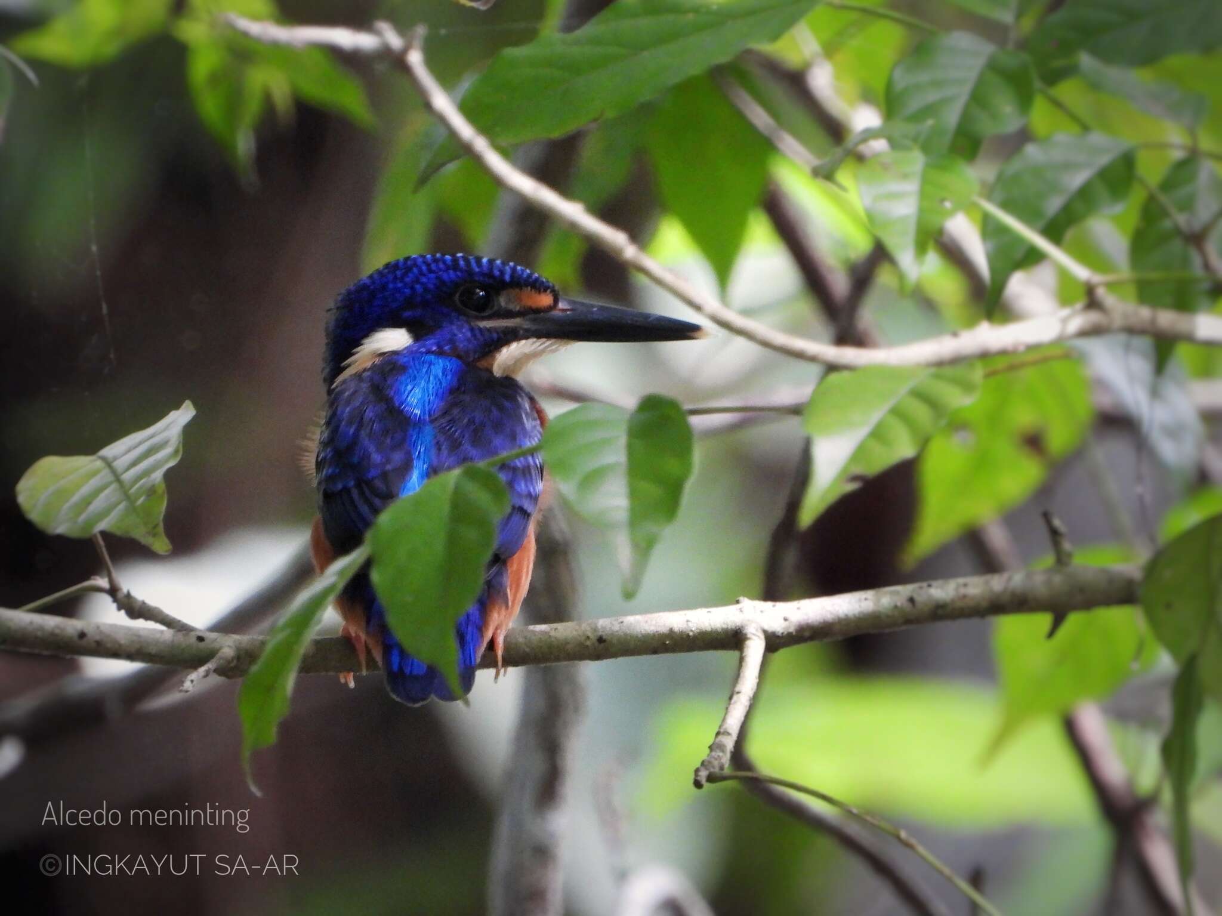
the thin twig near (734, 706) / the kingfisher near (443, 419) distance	10.2 centimeters
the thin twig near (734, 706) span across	0.5 centimeters
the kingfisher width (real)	5.1 centimeters
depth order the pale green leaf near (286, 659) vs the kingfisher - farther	the kingfisher
